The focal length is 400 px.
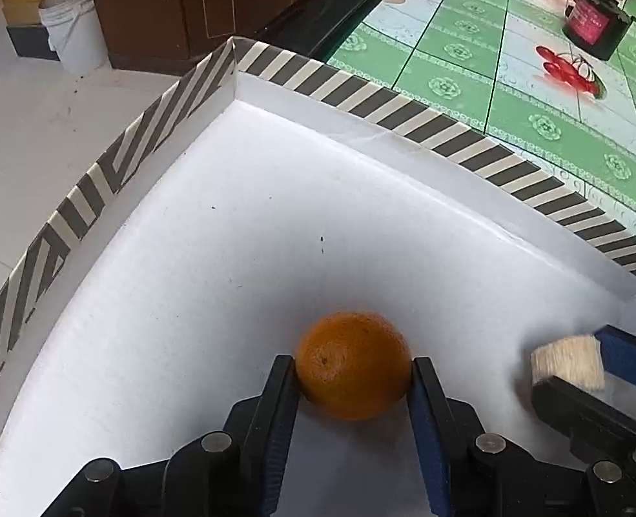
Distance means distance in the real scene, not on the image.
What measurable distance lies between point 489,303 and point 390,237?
0.048m

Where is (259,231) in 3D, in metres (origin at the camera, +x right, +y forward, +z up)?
(-0.023, 0.152, 0.010)

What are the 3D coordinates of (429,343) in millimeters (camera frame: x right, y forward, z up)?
(41, 139, -31)

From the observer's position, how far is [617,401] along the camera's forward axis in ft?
0.415

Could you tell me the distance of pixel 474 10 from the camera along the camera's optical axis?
28.5 centimetres

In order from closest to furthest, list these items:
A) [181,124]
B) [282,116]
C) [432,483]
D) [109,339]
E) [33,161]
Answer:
[432,483] → [109,339] → [181,124] → [282,116] → [33,161]

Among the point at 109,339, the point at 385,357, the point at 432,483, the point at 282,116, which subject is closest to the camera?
the point at 432,483

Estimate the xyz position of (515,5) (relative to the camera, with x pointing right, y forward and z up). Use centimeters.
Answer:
(19.2, 30.8, 26.1)

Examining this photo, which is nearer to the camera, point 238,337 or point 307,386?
point 307,386

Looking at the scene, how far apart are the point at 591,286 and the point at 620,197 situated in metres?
0.086

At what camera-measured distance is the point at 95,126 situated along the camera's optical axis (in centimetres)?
118.3

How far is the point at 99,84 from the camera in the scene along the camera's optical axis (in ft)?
4.248

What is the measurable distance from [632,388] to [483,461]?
0.367 feet

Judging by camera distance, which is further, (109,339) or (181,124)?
(181,124)

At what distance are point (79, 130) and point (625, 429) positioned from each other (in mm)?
1526

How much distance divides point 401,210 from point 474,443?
10.7 centimetres

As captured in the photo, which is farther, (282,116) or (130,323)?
(282,116)

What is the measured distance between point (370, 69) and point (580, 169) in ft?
0.465

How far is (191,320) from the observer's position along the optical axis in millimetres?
134

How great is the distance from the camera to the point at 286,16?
25.5cm

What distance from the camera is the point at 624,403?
0.123m

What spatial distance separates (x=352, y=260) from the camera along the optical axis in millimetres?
151

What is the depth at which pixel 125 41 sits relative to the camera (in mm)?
1213
